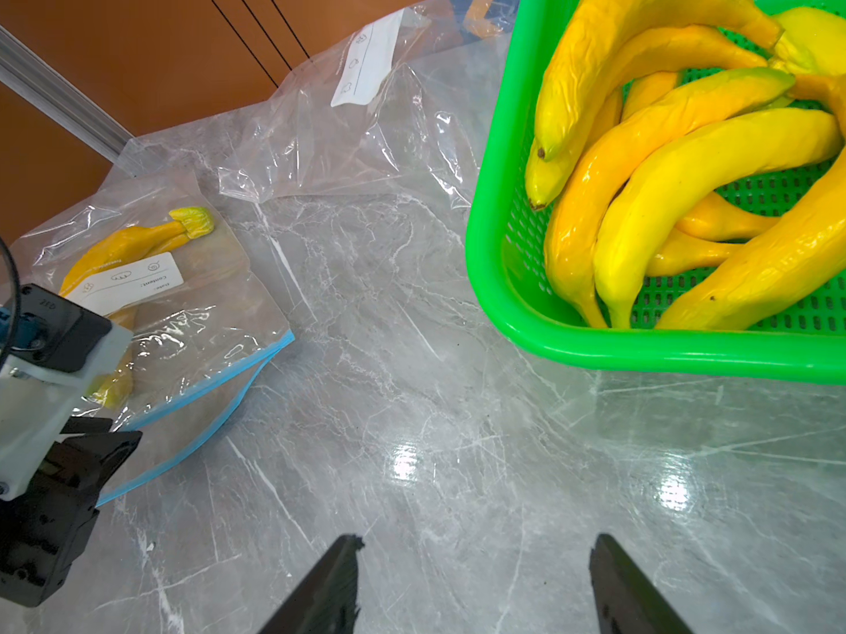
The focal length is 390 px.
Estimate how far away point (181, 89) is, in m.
0.571
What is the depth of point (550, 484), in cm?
22.9
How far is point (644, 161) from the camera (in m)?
0.216
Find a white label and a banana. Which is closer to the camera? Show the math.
White label: at (369, 55), depth ≈ 33.0 cm
Banana: at (775, 139), depth ≈ 20.9 cm
Compare the depths: 20.9 < 33.0
Closer to the camera: banana
